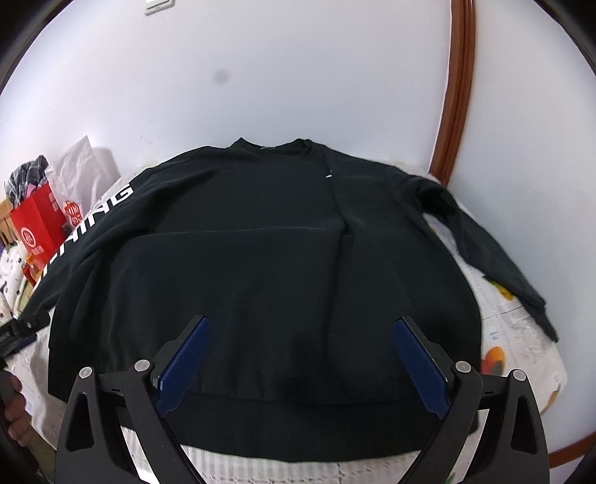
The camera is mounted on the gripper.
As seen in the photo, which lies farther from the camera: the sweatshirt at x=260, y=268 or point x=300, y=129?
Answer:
Point x=300, y=129
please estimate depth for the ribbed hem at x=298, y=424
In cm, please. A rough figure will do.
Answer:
Around 14 centimeters
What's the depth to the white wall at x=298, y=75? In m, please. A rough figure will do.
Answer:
Around 0.40 meters
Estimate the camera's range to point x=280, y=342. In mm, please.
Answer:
Around 187 millimeters
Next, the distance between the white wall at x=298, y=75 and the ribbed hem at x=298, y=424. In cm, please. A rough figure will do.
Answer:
Around 59 centimeters
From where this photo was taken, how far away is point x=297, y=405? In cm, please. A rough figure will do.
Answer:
Around 15 centimeters
